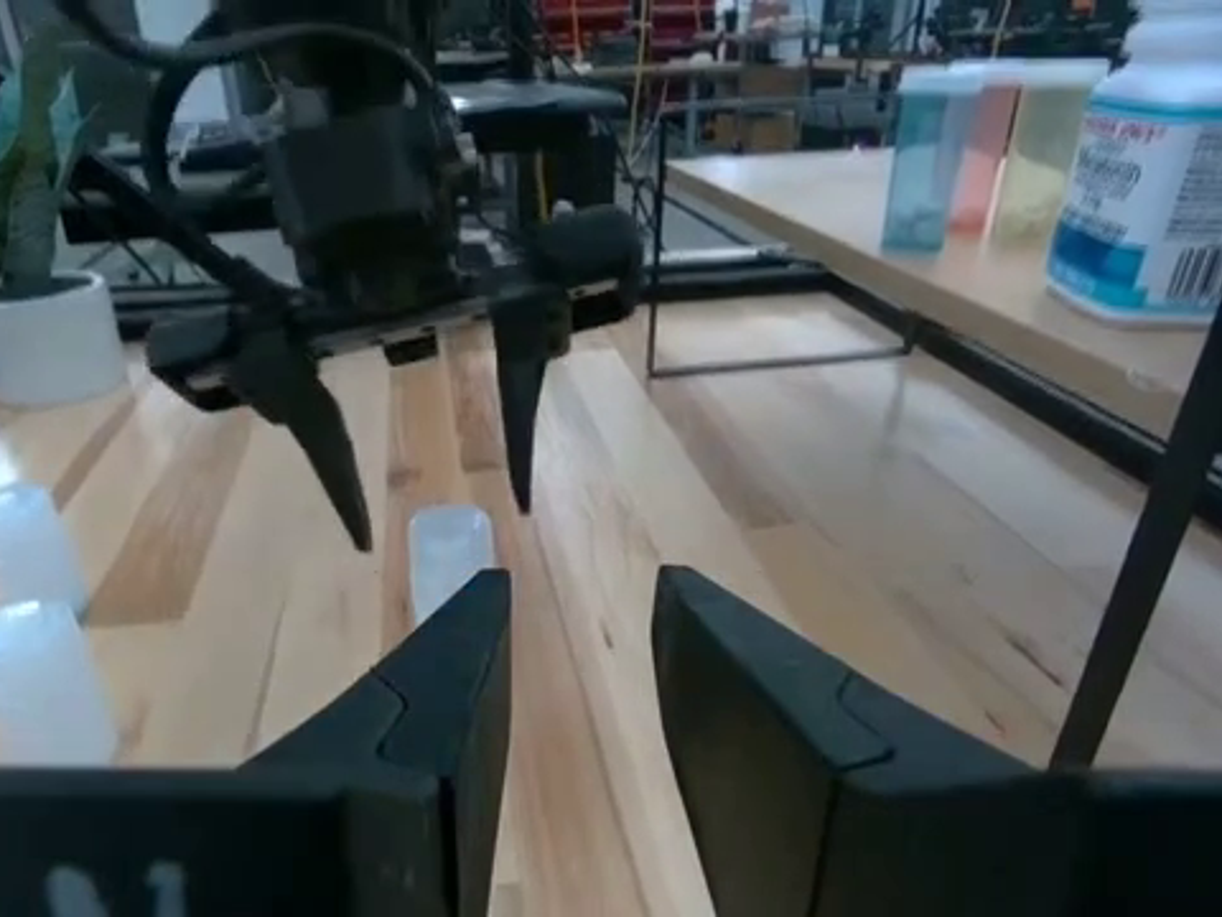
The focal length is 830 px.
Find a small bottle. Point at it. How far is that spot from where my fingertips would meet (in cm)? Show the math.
Where the fingertips would meet: pixel (584, 605), depth ≈ 10.9 cm
Small bottle: pixel (935, 87), depth ≈ 29.0 cm
Ahead = object depth − fingertip depth = 29.0 − 10.9 = 18.1 cm
Right of the fingertips ≈ 14.2 cm
Down from the fingertips ≈ -15.2 cm
Straight-line distance = √(ahead² + right² + down²) = √(18.1² + 14.2² + (-15.2)²) = 27.6 cm
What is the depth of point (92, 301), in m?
0.595
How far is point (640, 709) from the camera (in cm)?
30.9
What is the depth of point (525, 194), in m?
1.204
